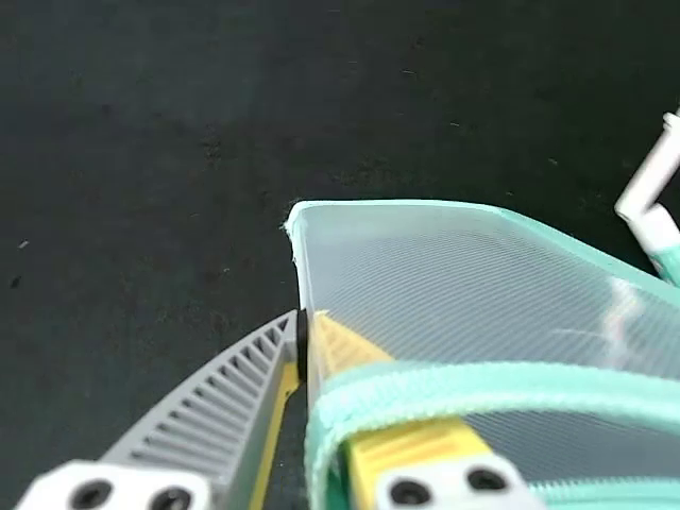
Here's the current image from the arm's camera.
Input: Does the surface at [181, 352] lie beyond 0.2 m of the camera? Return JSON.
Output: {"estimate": true}
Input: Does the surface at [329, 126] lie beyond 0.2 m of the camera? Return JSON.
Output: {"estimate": true}
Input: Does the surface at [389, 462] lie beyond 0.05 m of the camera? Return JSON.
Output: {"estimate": true}
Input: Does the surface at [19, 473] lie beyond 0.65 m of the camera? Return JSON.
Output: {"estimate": false}
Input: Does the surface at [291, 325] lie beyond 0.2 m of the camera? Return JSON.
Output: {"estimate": false}
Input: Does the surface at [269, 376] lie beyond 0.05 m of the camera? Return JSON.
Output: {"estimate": true}
